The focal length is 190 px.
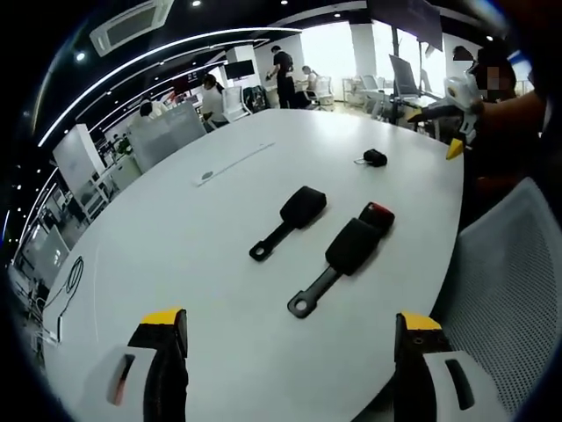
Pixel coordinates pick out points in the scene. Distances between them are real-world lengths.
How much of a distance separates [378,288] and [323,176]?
0.269m

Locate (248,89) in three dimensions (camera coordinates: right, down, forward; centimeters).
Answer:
(-62.0, -197.0, 215.6)

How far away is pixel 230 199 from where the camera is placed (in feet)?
1.311

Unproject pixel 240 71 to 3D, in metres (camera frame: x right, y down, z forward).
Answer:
(-0.938, -2.840, 2.522)

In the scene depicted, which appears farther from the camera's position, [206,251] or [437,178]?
[437,178]

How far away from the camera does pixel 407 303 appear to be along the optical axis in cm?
19.2

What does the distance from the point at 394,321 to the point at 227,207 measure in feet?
1.193

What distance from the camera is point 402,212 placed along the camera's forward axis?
0.966 feet

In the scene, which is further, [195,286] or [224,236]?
[224,236]

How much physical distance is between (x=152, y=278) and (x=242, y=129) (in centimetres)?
75.6

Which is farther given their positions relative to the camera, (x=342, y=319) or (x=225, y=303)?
(x=225, y=303)

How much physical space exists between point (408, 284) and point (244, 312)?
0.744 ft

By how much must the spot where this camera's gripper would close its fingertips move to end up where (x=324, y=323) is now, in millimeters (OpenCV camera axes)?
(38, 62, 85)

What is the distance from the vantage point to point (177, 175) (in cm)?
57.6

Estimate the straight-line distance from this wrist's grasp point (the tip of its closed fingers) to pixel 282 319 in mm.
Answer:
115

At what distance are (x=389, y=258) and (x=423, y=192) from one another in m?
0.196

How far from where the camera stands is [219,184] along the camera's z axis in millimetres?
457

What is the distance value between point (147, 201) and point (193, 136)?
0.574 m

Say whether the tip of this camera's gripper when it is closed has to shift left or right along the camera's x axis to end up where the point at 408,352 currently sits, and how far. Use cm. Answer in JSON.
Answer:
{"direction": "right", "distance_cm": 5.0}

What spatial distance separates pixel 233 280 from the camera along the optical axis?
261 mm

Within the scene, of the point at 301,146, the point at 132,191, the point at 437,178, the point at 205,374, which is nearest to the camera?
the point at 205,374

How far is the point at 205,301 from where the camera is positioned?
0.241 metres

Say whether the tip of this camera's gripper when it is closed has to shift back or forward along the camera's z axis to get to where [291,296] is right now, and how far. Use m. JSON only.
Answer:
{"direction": "forward", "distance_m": 0.117}

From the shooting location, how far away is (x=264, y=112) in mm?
990

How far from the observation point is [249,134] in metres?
0.704

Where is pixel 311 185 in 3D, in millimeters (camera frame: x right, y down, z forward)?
(44, -82, 385)

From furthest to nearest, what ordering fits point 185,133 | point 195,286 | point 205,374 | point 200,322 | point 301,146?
1. point 185,133
2. point 301,146
3. point 195,286
4. point 200,322
5. point 205,374
